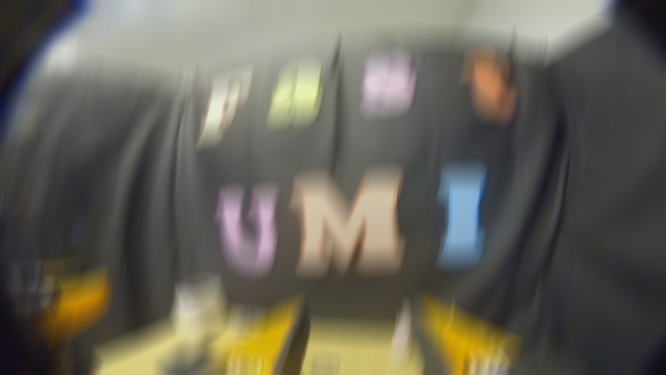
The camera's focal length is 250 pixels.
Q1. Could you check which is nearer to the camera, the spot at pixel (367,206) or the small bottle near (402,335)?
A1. The small bottle near (402,335)

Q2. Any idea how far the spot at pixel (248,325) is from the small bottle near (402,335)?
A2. About 57.2 centimeters

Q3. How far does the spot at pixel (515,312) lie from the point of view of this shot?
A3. About 62.1 centimeters

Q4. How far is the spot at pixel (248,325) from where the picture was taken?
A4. About 73.5 centimeters

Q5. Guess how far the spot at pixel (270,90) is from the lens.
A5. About 96.0 centimeters

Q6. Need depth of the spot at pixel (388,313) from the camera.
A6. About 73.9 centimeters

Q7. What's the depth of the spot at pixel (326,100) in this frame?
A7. About 90.0 centimeters

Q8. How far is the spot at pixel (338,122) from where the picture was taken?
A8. About 87.6 centimeters

